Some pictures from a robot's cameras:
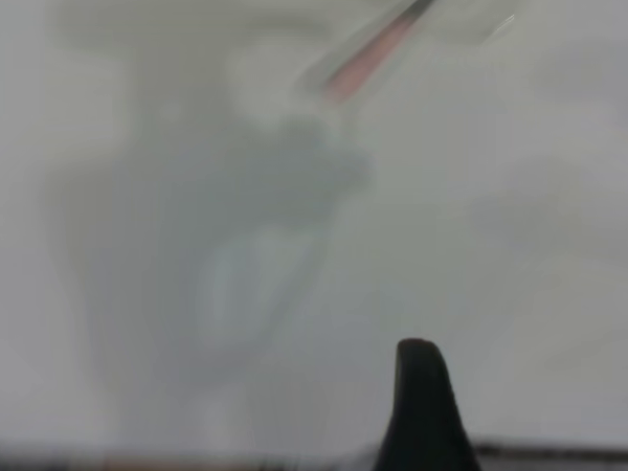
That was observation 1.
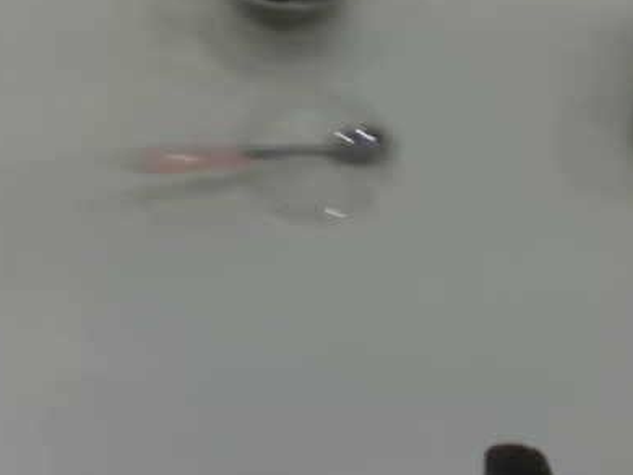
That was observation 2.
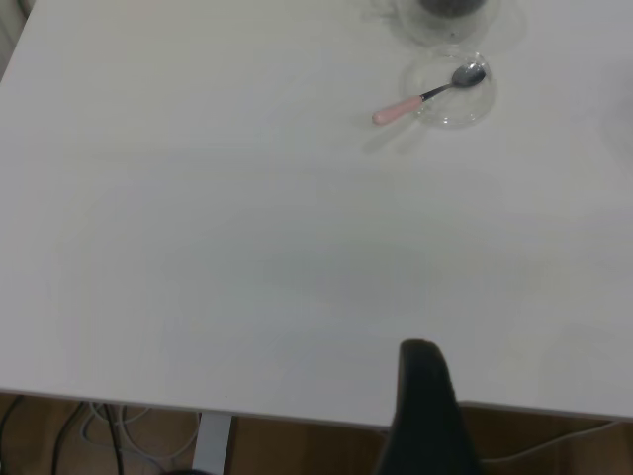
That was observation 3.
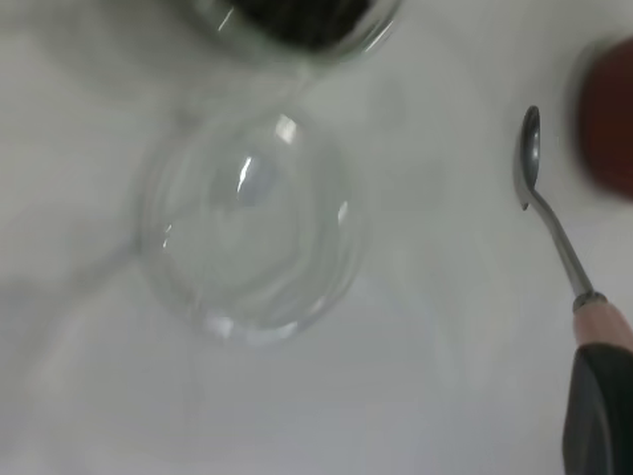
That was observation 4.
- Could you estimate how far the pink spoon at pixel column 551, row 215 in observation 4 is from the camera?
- About 42.8 centimetres.
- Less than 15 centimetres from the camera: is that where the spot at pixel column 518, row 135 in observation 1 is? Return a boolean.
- false
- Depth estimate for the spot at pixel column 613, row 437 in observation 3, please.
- Around 139.2 centimetres.
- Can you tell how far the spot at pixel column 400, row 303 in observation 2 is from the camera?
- I'd say 56.8 centimetres.
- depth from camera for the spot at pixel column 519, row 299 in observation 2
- Approximately 56.8 centimetres.
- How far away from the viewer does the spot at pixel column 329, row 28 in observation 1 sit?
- Looks like 34.6 centimetres.
